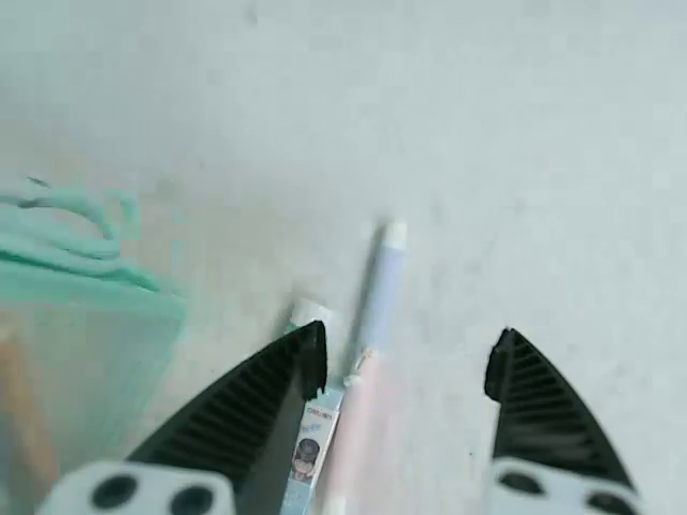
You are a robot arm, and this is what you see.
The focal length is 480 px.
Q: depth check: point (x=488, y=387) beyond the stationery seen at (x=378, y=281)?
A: No.
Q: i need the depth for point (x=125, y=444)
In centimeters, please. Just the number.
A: 24
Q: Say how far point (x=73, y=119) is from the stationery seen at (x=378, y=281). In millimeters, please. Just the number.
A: 183
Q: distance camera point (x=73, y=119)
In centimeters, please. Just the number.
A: 26
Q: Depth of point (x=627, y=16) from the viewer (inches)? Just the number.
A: 10
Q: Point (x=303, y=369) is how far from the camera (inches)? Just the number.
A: 5
